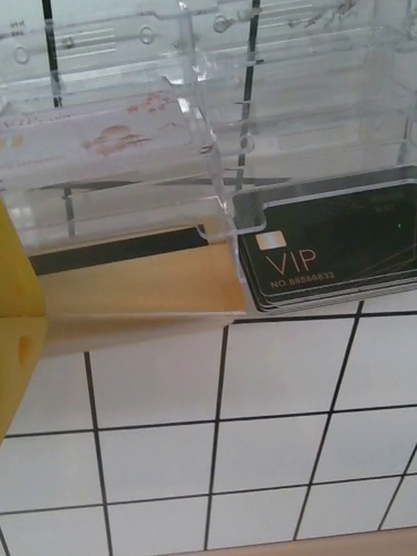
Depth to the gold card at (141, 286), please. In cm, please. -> 17.3 centimeters
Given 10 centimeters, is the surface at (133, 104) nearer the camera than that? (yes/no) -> No
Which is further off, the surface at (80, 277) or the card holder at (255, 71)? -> The card holder at (255, 71)
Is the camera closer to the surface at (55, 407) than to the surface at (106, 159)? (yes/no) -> No
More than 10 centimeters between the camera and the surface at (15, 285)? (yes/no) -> No
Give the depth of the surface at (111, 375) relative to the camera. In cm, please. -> 32.2 centimeters
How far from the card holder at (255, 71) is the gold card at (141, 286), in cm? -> 13.8 centimeters
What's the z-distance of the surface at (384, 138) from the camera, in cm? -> 27.0 centimeters
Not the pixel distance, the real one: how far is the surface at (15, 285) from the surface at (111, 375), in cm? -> 25.9 centimeters
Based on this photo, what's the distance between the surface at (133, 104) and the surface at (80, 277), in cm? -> 8.4 centimeters
